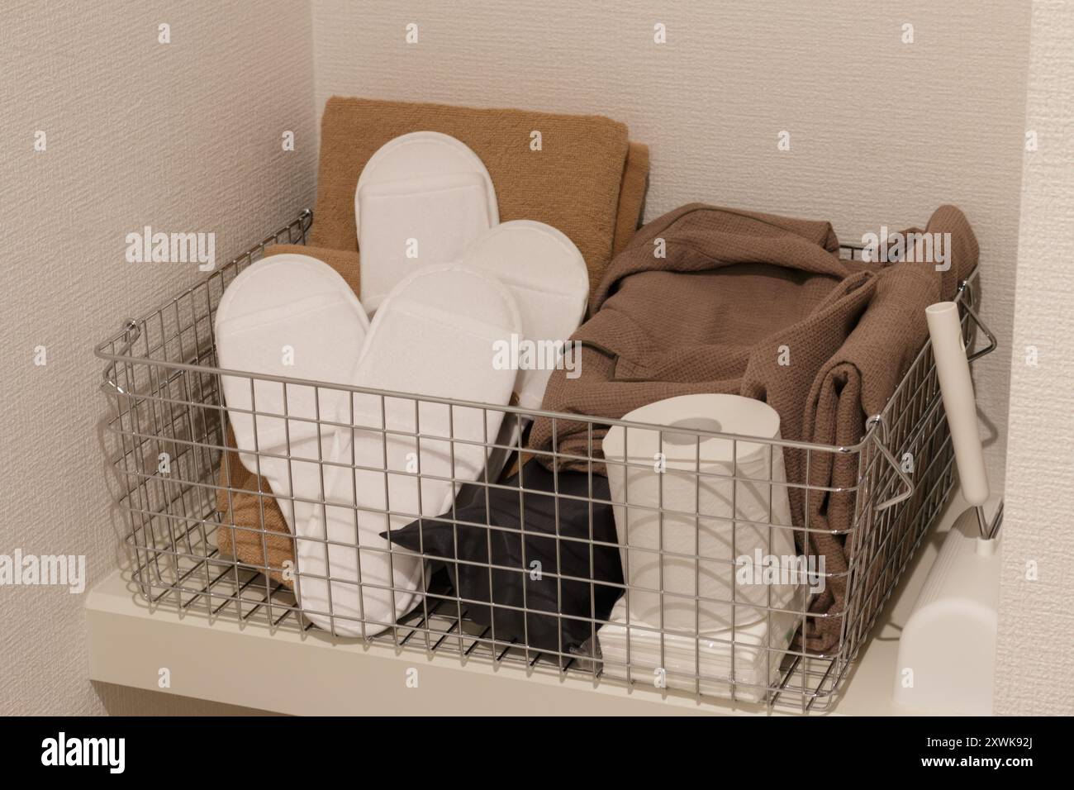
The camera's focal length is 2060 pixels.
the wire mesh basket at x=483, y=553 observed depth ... 107 cm
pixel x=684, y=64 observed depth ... 125 cm
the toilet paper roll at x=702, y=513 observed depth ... 101 cm
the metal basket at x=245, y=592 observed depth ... 116 cm
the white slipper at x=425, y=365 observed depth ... 110 cm
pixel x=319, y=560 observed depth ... 110 cm
